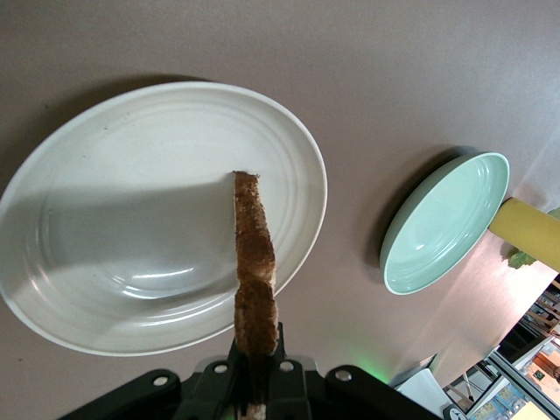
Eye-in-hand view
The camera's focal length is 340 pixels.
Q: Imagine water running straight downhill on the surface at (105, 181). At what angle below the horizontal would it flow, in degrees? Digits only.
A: 8
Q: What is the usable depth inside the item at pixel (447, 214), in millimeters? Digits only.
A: 24
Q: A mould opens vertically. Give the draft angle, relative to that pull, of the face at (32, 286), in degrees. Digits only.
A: 57
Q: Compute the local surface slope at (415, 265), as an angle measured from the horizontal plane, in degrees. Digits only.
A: 19
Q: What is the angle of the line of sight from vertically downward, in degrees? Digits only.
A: 46
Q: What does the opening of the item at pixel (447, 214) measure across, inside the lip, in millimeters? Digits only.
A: 188
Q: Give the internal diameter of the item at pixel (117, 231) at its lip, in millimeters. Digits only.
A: 191
